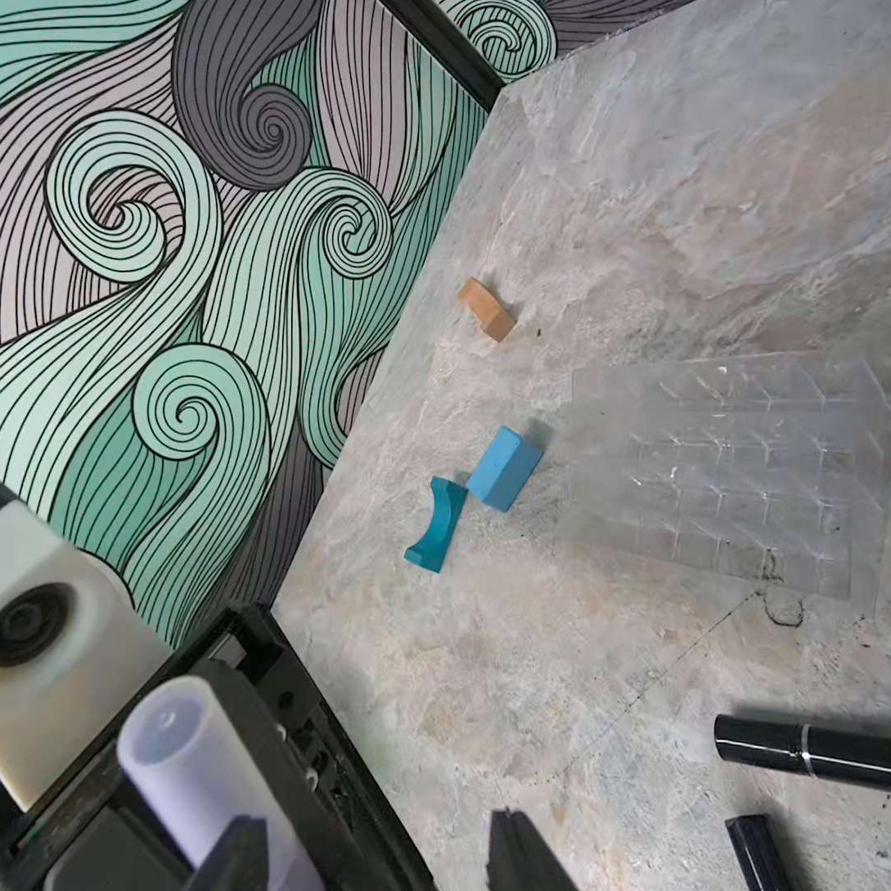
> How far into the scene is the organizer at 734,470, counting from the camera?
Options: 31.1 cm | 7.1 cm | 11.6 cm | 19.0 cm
31.1 cm
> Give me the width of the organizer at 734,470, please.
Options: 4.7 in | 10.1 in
4.7 in
